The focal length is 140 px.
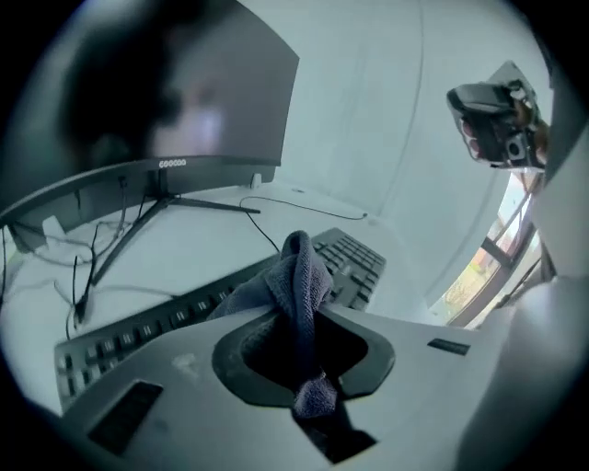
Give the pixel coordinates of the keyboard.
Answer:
(354,262)

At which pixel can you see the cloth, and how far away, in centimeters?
[299, 277], 9.3 centimeters

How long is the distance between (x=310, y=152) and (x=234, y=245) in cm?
68.5

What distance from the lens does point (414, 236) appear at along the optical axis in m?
0.583

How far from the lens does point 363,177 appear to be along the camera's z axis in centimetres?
61.5

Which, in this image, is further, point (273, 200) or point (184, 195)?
point (273, 200)

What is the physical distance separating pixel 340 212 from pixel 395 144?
44.4 centimetres

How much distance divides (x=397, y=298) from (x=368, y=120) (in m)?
0.756

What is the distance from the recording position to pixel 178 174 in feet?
0.823

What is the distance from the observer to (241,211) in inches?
12.20

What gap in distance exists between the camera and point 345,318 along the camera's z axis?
0.239 feet

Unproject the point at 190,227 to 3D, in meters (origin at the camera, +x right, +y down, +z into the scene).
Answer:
(-0.187, -0.011, 0.210)

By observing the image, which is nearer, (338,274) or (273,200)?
(338,274)

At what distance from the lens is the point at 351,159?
615mm

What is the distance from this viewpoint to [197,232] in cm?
20.6

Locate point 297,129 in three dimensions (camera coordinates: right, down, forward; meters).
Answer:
(0.008, -0.586, 0.667)

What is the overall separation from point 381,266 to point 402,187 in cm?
55.7

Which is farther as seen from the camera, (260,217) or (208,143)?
(260,217)

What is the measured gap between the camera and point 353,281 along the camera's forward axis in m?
0.174
